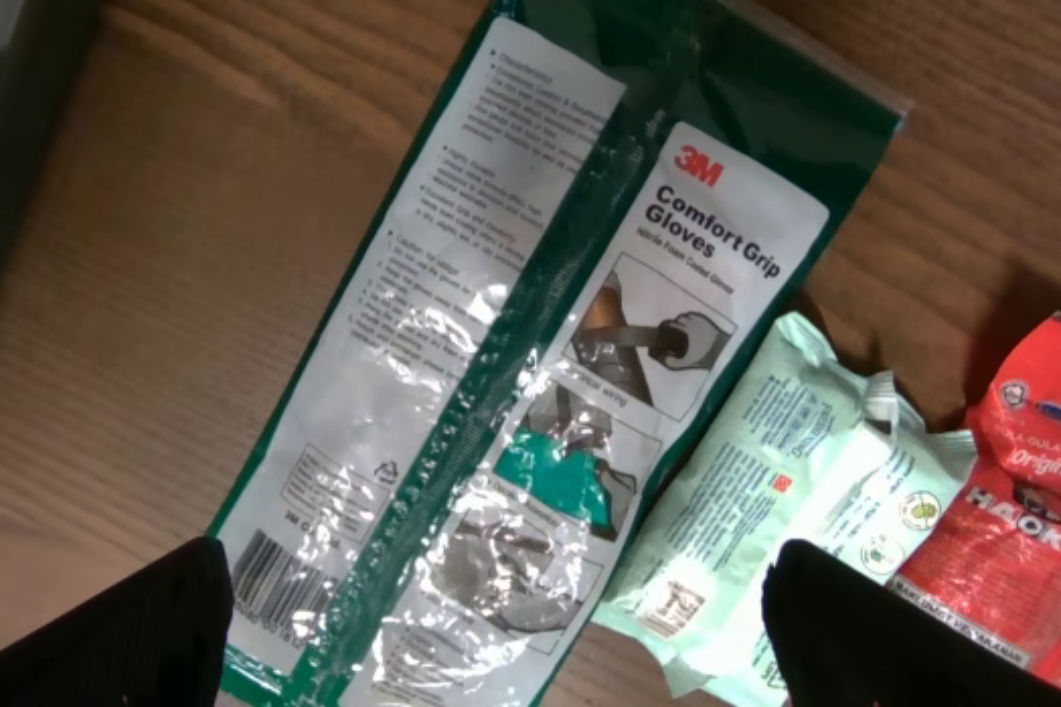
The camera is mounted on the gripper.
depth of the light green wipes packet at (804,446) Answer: 8.3 in
